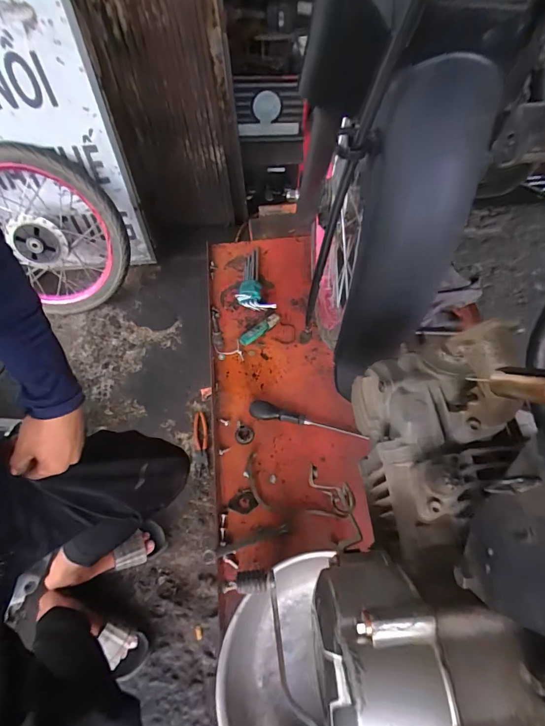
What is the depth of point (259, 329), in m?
0.79
